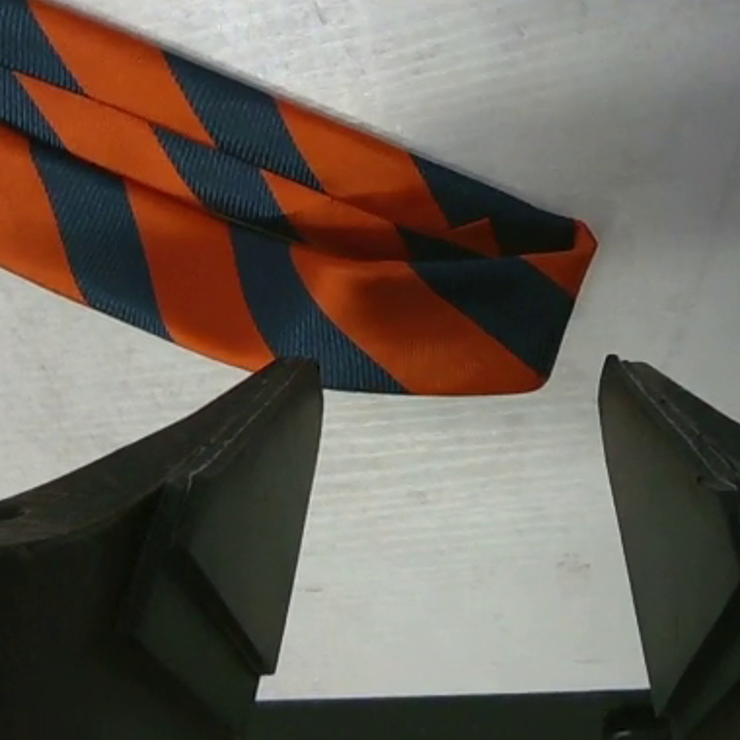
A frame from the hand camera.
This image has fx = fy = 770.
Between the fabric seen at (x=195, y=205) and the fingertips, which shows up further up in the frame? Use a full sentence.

The fabric seen at (x=195, y=205) is further up in the frame.

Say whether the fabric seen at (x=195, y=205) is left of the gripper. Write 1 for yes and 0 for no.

1

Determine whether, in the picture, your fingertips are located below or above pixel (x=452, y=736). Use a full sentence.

The fingertips appear above pixel (x=452, y=736) in the picture.

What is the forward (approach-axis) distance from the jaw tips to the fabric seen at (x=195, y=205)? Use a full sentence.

Depth-wise, along the approach, the fabric seen at (x=195, y=205) lies in front of the fingers by 0.056 meters.

